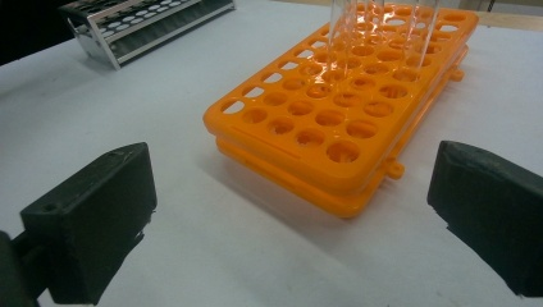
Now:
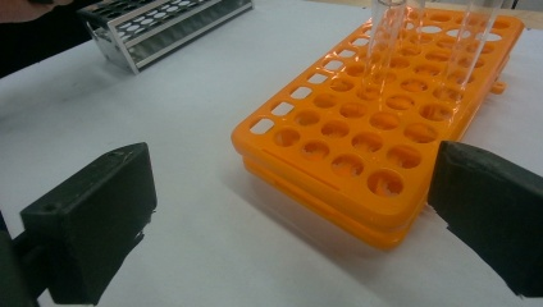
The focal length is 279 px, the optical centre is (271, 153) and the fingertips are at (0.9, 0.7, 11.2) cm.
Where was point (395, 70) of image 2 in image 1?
[359, 57]
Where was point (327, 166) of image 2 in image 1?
[290, 139]
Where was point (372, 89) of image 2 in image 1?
[337, 73]
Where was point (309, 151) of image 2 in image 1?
[275, 127]
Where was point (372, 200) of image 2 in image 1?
[329, 166]
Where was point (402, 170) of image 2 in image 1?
[359, 140]
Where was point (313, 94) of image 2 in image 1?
[283, 78]
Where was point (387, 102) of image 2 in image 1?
[350, 84]
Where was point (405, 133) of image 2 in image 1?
[364, 109]
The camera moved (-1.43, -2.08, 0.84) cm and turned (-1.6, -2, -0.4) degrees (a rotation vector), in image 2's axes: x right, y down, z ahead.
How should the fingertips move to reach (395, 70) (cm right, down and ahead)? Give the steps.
Same point in image 1: (359, 57)
Lens distortion: small
Without the rotation = (359, 57) rotated by (1.6, 2, 0.4) degrees = (372, 48)
Disparity in x = 372 - 395 = -23 px
Pixels from centre = 372 - 271 = 101 px
Depth = (focal length × move right - pixels from centre × move ahead) / disparity = (279 × (-1.43) - 101 × 0.84) / (-23) = (-398.97 - 84.84) / (-23) = -483.81 / (-23) = 21.0 cm
Right of the camera = (x - centre x) × depth / focal length = (395 - 271) × 21.0 / 279 = 9.3 cm
Down from the camera = (y - centre y) × depth / focal length = (70 - 153) × 21.0 / 279 = -6.2 cm
From the fingertips = (right, down, depth) - fingertips = (9.3, -6.2, 21.0) - (0.9, 0.7, 11.2) = (8.4, -6.9, 9.8) cm
Between the fingers? no
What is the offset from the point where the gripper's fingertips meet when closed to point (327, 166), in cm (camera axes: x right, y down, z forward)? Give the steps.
Same point in image 1: (290, 139)
Lens distortion: small
Without the rotation = (290, 139) rotated by (1.6, 2, 0.4) degrees = (300, 131)
Disparity in y = 131 - 166 = -35 px
Pixels from centre = 131 - 153 = -22 px
Depth = (focal length × move down - pixels from centre × move ahead) / disparity = (279 × (-2.08) - (-22) × 0.84) / (-35) = (-580.32 - (-18.48)) / (-35) = -561.84 / (-35) = 16.1 cm
Right of the camera = (x - centre x) × depth / focal length = (327 - 271) × 16.1 / 279 = 3.2 cm
Down from the camera = (y - centre y) × depth / focal length = (166 - 153) × 16.1 / 279 = 0.8 cm
From the fingertips = (right, down, depth) - fingertips = (3.2, 0.8, 16.1) - (0.9, 0.7, 11.2) = (2.3, 0.1, 4.9) cm
Between the fingers? no
